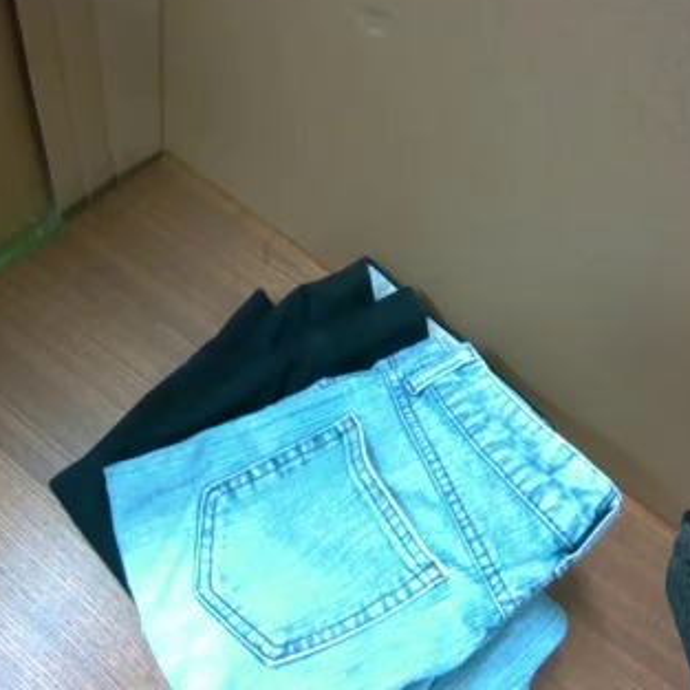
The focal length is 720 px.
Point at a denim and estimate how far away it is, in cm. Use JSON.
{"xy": [345, 532], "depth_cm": 41.9}
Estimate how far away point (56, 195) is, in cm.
59.6
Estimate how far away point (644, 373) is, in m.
0.445
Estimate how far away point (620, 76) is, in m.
0.336
